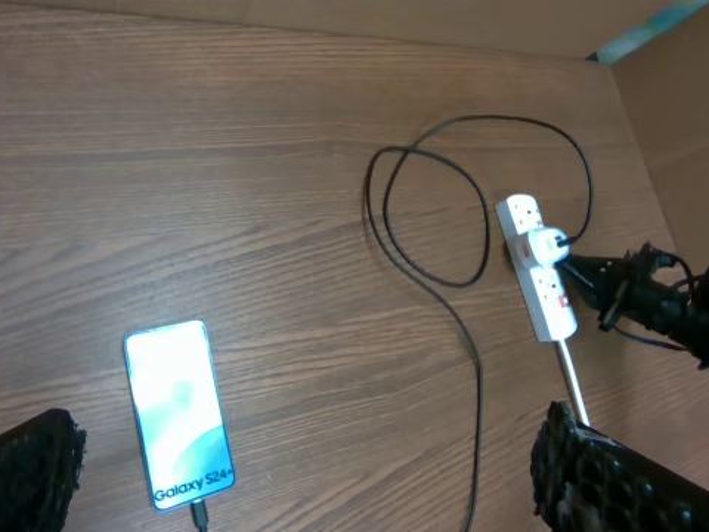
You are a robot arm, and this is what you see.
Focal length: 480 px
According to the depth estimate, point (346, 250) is fifty-seven centimetres from the camera.
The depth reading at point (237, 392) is forty-seven centimetres.
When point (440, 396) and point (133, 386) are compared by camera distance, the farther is point (440, 396).
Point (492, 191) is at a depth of seventy-two centimetres.
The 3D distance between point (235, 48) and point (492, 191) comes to forty-one centimetres.
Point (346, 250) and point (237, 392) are twenty-one centimetres apart.
